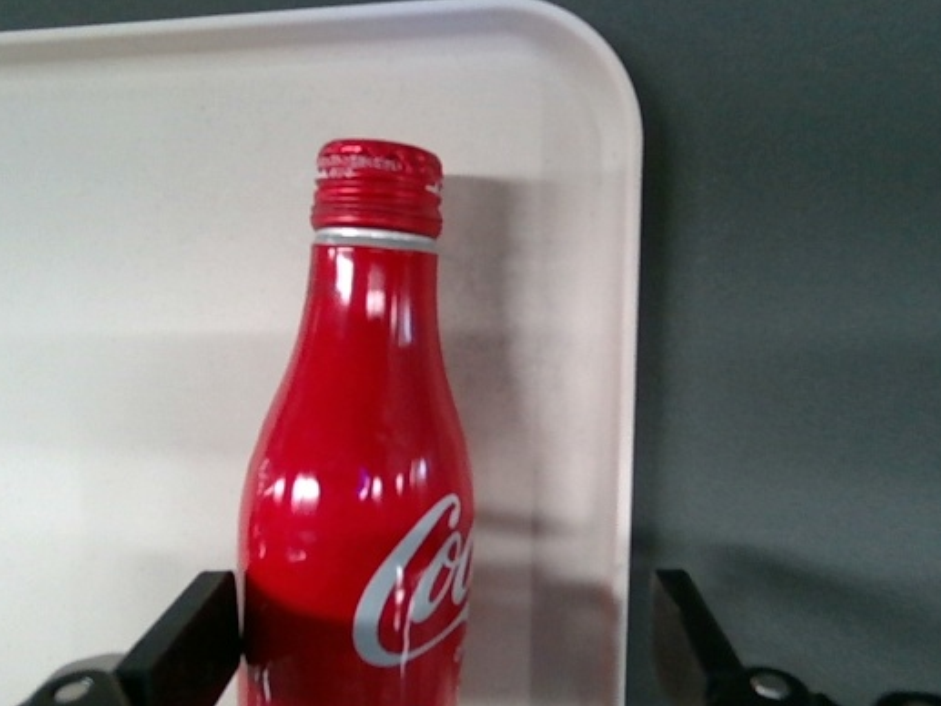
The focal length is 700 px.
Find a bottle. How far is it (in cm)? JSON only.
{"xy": [357, 492], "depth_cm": 13.6}
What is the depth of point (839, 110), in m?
0.170
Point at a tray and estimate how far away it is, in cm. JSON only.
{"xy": [102, 182], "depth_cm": 21.1}
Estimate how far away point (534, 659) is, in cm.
19.1
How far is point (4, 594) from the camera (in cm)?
22.5
